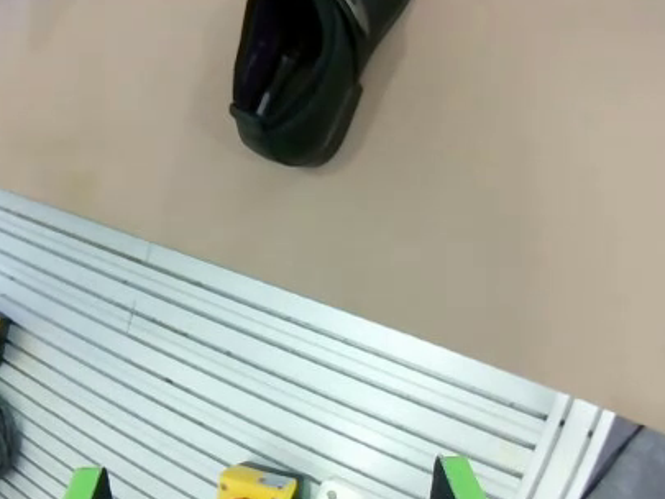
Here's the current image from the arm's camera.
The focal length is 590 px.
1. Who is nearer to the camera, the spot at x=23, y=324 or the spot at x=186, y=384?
the spot at x=186, y=384
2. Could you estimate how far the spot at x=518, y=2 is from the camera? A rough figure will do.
around 0.41 m
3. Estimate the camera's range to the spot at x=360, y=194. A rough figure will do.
around 0.45 m
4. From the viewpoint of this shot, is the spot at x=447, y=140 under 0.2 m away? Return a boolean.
false
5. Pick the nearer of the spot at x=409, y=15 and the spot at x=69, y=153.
the spot at x=409, y=15
